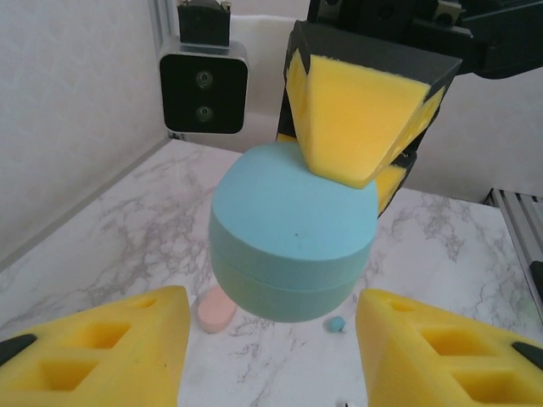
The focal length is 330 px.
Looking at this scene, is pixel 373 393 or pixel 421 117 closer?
pixel 373 393

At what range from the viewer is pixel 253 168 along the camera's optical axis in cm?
8.6

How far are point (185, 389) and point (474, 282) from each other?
41.4cm

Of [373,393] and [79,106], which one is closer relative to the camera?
[373,393]

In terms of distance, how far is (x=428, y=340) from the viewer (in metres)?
0.068

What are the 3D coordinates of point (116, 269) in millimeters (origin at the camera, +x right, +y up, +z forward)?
(-214, -93, 466)

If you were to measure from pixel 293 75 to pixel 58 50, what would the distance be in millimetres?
529

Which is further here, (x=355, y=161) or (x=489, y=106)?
(x=489, y=106)

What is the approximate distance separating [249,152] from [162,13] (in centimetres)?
72.9

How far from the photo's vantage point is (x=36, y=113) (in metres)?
0.483

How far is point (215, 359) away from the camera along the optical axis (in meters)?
0.369

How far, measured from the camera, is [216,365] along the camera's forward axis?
36.5 cm

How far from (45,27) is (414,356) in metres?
0.599

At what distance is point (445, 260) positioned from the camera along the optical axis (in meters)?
0.510

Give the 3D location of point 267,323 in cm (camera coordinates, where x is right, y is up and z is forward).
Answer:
(-0.2, -14.8, 41.0)

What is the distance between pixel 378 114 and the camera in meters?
0.092

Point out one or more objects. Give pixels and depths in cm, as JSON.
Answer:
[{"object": "teal case", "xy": [293, 246], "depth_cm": 6.5}]

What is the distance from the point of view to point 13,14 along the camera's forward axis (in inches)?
16.62
